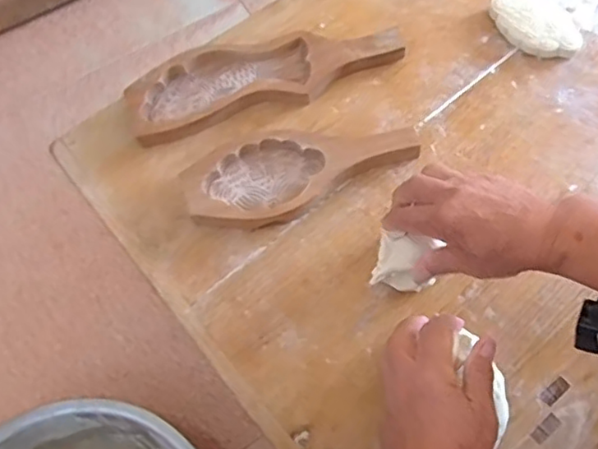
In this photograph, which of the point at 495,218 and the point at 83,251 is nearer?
the point at 495,218

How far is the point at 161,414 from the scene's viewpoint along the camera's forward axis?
2.649 ft

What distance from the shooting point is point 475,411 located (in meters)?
0.400

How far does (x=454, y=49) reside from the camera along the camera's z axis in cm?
61.5

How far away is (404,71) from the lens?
2.022 ft

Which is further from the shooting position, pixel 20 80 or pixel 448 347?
pixel 20 80

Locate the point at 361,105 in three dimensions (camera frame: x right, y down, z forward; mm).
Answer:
(62, -117, 603)

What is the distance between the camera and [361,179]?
0.573m

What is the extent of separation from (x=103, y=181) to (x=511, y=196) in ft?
1.214

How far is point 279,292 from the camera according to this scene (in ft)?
1.780

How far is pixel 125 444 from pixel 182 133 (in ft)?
1.263

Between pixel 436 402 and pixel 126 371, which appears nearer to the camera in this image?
pixel 436 402

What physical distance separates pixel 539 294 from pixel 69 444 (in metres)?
0.566

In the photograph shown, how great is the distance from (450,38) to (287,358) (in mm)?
361

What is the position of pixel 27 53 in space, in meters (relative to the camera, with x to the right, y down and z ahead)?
(-0.420, -0.269, 1.035)

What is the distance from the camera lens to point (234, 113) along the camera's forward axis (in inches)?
24.27

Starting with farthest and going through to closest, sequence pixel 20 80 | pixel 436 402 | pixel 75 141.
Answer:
1. pixel 20 80
2. pixel 75 141
3. pixel 436 402

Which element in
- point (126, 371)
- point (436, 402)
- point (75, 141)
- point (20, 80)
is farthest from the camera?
point (20, 80)

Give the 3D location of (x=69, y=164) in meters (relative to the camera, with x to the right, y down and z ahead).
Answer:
(-0.213, -0.058, 0.619)

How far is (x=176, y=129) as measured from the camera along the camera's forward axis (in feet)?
1.985

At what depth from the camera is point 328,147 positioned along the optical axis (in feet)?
1.829

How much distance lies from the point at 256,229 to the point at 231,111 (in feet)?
0.418

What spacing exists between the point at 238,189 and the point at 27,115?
56.4 cm
